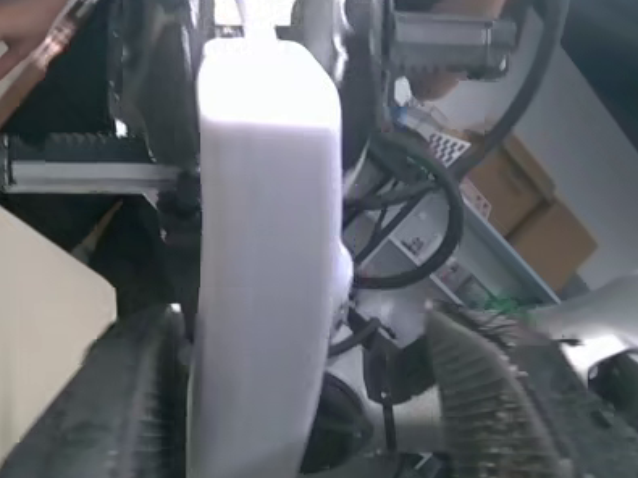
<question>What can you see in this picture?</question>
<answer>A long white block-like object stands upright in front of dark gripper parts, with looping black cables, brown cardboard boxes and a pale wall behind.</answer>
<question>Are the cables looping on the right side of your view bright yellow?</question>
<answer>No, they're black.</answer>
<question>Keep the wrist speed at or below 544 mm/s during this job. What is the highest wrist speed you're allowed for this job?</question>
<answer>544 mm/s</answer>
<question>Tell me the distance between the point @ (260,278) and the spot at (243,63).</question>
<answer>2.5 centimetres.</answer>
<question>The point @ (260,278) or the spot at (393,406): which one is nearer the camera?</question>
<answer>The point @ (260,278).</answer>
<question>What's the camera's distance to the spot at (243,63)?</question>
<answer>7.4 centimetres.</answer>
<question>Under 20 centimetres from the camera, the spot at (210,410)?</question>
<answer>Yes.</answer>
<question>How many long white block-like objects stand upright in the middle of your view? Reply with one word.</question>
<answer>One</answer>
